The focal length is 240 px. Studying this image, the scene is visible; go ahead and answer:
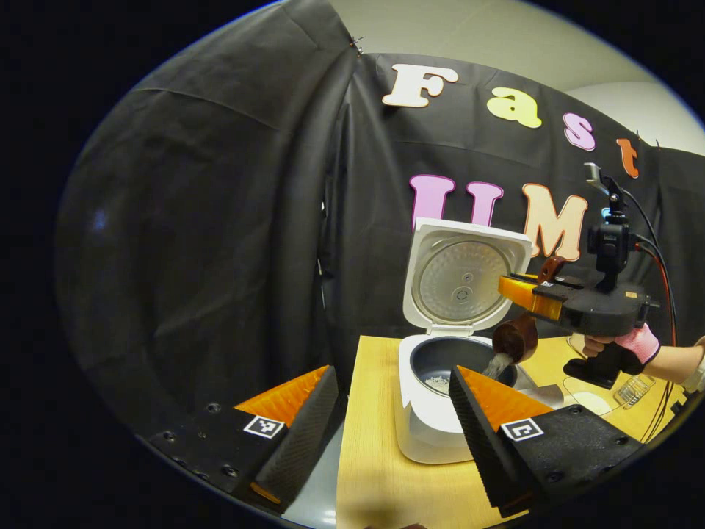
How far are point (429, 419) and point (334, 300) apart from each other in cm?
60.9

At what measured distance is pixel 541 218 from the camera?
60.2 centimetres

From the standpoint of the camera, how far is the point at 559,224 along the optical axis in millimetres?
587

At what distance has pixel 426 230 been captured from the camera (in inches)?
14.25

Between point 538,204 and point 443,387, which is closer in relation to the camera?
point 443,387

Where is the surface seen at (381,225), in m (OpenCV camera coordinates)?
(0.092, -0.143, 0.751)

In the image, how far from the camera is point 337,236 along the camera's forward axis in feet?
2.419

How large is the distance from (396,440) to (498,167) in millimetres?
912

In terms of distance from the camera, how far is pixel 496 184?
634 millimetres

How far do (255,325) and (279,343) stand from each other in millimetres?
198

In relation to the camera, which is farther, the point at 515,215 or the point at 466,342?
the point at 515,215

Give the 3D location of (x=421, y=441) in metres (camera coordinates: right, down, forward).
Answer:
(0.071, 0.254, 0.206)

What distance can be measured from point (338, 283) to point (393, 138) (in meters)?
0.613

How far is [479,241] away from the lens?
14.06 inches

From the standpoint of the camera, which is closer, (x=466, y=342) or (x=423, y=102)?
(x=466, y=342)

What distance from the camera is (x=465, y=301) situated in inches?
16.56

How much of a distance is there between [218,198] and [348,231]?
442 mm

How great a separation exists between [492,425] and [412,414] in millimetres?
202

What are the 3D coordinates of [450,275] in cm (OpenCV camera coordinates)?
(17.9, 2.4, 40.3)

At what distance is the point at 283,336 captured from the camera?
641 millimetres

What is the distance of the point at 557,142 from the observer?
0.513 metres
